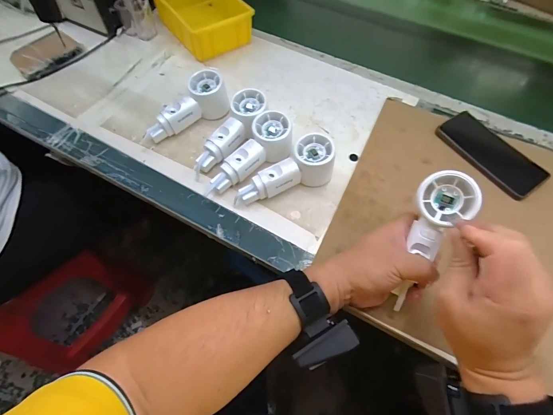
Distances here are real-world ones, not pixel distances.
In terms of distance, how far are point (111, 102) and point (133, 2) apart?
0.737 ft

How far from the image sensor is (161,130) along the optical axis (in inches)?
18.98

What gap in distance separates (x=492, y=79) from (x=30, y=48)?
1149 millimetres

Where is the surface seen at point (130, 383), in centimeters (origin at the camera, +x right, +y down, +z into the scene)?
(-11.9, 14.4, 25.1)

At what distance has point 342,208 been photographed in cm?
43.6

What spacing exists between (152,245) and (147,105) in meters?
0.794

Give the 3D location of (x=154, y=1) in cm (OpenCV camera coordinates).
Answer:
(-25.3, -42.6, 63.5)

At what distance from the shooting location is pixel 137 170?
0.466 m

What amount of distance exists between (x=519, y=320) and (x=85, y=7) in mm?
858

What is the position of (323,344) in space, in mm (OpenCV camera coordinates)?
(49, 144, 321)

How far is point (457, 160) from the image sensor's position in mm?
479

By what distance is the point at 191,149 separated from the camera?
0.492 m

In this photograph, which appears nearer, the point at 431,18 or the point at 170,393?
the point at 170,393

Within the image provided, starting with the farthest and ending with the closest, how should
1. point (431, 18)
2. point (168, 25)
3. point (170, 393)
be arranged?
point (431, 18) > point (168, 25) > point (170, 393)

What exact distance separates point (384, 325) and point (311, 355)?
4.02 inches

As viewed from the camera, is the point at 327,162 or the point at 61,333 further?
the point at 61,333

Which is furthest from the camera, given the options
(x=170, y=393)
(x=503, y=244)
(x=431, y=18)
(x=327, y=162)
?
(x=431, y=18)

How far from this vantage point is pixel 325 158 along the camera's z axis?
42.2 centimetres

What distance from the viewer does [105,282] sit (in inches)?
43.22

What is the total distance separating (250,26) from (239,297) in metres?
0.538

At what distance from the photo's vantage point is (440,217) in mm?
322

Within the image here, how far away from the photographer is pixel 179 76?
1.926ft

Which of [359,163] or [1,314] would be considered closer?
[359,163]
